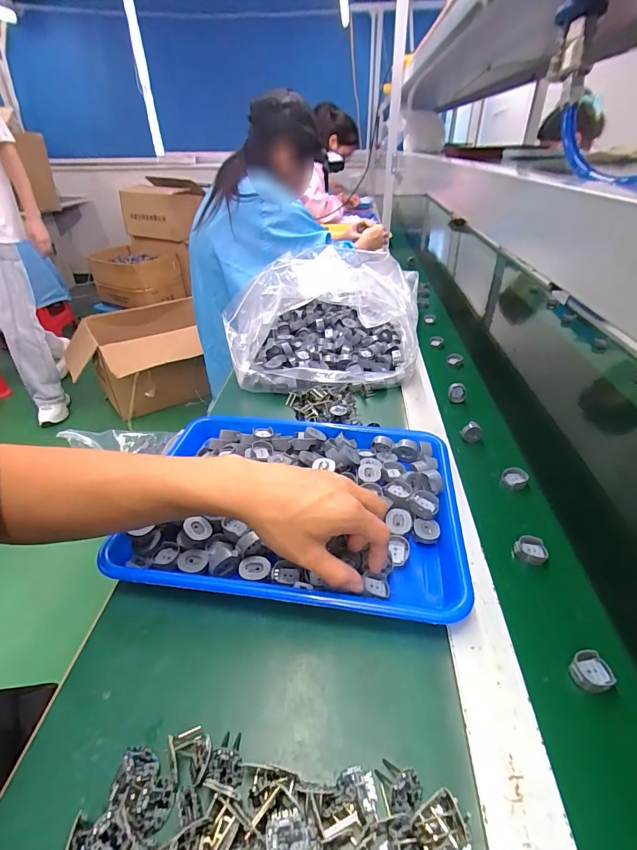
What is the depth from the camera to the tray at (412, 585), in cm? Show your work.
Edge pixels: (99, 548), (474, 600)
Actual size parallel to the image plane ≈ 41.0 cm
Size in pixels = √((474 − 99)² + (600 − 548)²) = 379 px
Focal length ≈ 390 px
Distance from the camera = focal length × actual size / size in pixels = 390 × 41.0 / 379 = 42.2 cm
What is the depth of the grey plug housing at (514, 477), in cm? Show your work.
Edge pixels: (500, 479), (529, 479)
Actual size parallel to the image plane ≈ 3.4 cm
Size in pixels = 529 − 500 = 29 px
Distance from the camera = focal length × actual size / size in pixels = 390 × 3.4 / 29 = 45.7 cm
